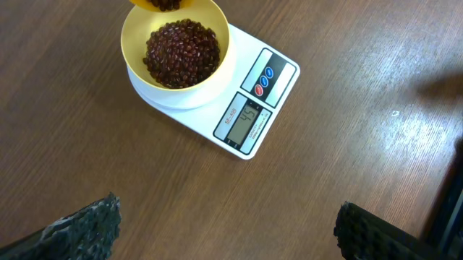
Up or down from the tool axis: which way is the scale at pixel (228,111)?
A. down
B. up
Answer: A. down
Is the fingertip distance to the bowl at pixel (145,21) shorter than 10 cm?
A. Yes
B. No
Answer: B. No
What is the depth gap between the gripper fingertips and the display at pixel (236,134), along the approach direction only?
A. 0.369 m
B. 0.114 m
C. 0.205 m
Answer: C. 0.205 m
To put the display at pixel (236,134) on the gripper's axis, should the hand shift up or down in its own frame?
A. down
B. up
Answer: A. down
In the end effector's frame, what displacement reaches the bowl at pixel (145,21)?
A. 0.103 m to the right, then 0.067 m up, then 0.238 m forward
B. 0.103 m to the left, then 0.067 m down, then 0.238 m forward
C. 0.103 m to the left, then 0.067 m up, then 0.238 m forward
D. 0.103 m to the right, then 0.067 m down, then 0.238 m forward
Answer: C. 0.103 m to the left, then 0.067 m up, then 0.238 m forward
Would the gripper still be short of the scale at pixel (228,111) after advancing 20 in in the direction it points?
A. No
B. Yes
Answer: A. No
